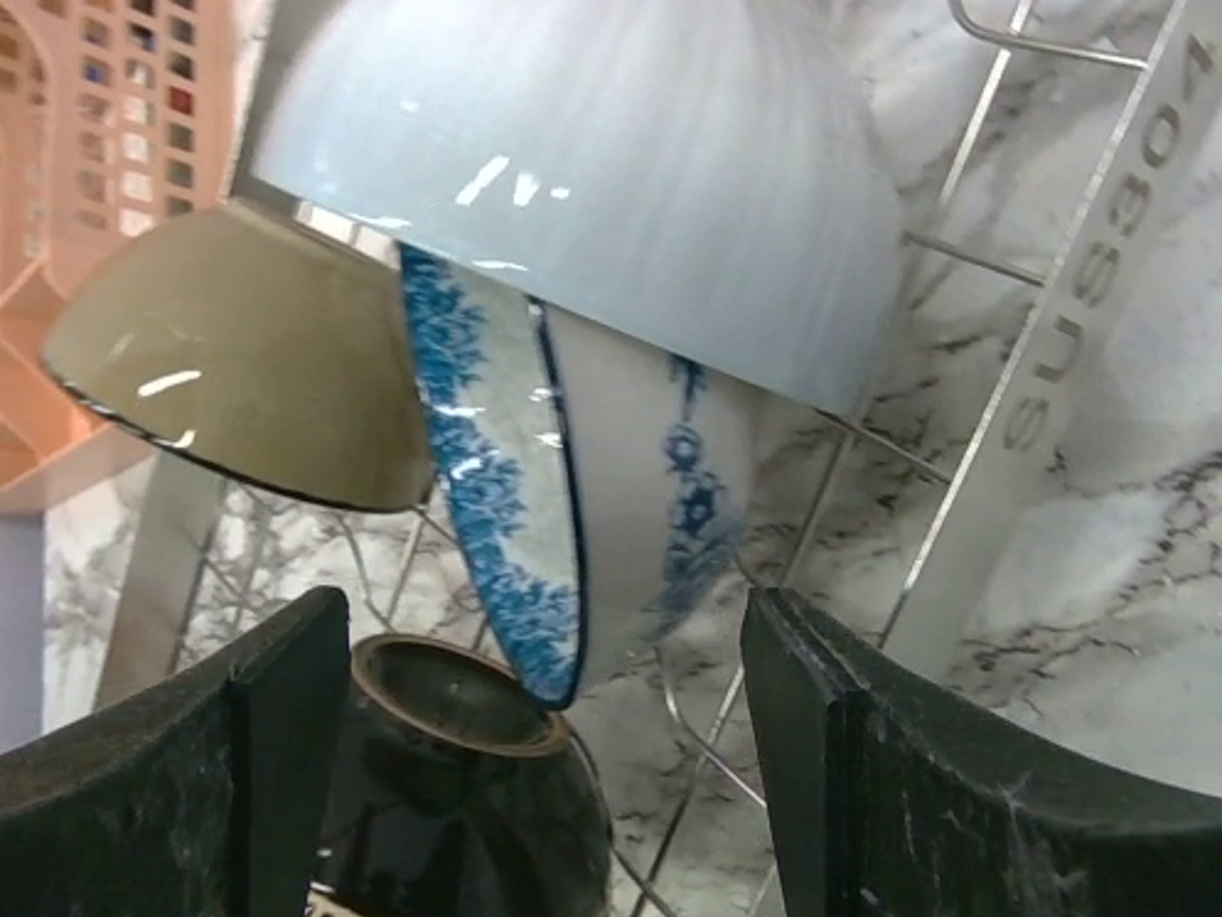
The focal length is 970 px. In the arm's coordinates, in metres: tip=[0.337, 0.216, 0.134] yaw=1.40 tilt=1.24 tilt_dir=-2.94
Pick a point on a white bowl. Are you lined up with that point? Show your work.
White bowl: at (596, 102)
Where the gripper would land if lowered vertically: (641, 610)
Gap right in the picture ≈ 0.032 m, ignoring height (the point only appears left of the landing spot because of the viewpoint)
Gap up in the picture ≈ 0.062 m
Picture right, in the arm's axes = (cos(yaw), sin(yaw)) = (cos(1.40), sin(1.40)) = (0.170, 0.985)
Picture up, in the arm's axes = (-sin(yaw), cos(yaw)) = (-0.985, 0.170)
Move = gap right * picture right + gap up * picture up = 0.032 * (0.170, 0.985) + 0.062 * (-0.985, 0.170) = (-0.056, 0.042) m
Goal = tip + move = (0.337, 0.216) + (-0.056, 0.042) = (0.281, 0.258) m
Distance to move = sqrt((-0.056)^2 + 0.042^2) = 0.070 m
Lined up (within 0.02 m)? 0.070 >= 0.02, so no
